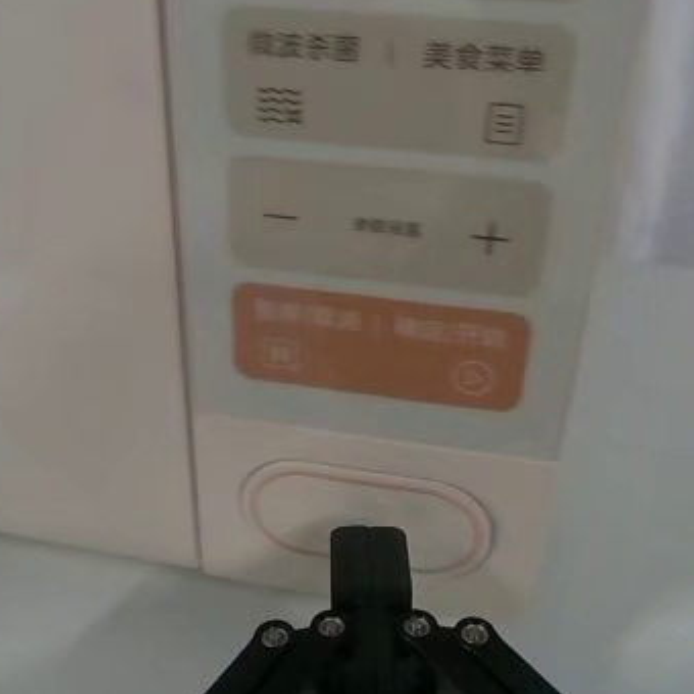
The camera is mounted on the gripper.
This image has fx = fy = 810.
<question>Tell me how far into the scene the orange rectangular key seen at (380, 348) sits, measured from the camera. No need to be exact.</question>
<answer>16 centimeters.</answer>
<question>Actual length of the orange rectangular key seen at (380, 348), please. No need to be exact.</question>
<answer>6 centimeters.</answer>
